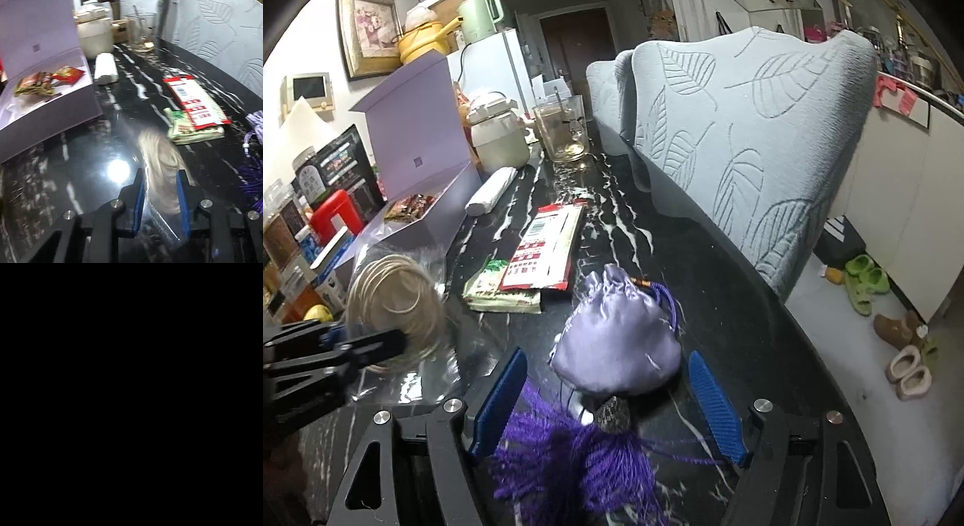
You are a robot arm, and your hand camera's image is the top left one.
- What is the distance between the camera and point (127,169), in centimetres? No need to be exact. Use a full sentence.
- Point (127,169) sits 18 cm from the camera.
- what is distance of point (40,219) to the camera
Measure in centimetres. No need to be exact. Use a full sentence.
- The z-distance from the camera to point (40,219) is 15 cm.
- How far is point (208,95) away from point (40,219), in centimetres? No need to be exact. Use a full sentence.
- Going straight from point (208,95) to point (40,219) covers 31 cm.
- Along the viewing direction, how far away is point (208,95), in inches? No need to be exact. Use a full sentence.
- The distance from the camera to point (208,95) is 9 in.
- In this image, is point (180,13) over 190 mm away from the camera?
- yes
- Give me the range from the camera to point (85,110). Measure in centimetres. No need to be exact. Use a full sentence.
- The camera is separated from point (85,110) by 23 cm.
